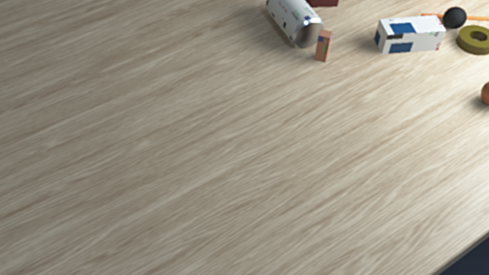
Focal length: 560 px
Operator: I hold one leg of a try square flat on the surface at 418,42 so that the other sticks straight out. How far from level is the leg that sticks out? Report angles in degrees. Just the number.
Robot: 0
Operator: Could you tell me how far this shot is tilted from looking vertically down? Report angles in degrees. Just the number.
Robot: 42
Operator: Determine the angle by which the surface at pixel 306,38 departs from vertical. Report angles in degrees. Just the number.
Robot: 0
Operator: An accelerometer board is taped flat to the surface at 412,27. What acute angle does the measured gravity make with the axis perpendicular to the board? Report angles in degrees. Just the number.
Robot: 1
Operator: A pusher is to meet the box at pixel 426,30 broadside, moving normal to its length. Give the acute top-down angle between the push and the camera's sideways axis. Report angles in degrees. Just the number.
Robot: 78
